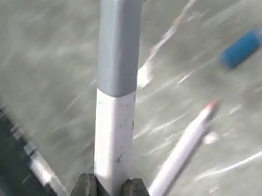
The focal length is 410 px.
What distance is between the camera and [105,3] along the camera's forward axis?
0.400 feet

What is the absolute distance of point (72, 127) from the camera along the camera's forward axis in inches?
15.19

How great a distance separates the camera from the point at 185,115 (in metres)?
0.324

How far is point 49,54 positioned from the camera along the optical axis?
0.411m

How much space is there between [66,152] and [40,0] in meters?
0.157

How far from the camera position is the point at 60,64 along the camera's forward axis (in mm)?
402

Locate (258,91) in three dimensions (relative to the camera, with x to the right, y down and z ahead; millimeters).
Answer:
(91, -4, 295)

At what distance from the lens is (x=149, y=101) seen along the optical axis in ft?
1.126

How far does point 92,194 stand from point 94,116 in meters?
0.255

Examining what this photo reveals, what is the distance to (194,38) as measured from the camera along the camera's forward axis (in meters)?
0.327

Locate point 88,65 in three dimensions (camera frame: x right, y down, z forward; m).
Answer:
(-0.039, -0.029, 0.382)

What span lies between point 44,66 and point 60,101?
42mm

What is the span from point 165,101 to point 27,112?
6.23 inches

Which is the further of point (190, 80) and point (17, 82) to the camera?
point (17, 82)

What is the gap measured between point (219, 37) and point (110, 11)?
208 mm

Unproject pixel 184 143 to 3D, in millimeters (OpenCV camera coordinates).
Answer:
(41, 35, 315)

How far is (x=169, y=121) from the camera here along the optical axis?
33.1 cm

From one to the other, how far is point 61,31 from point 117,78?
0.958ft

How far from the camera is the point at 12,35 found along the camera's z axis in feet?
1.452
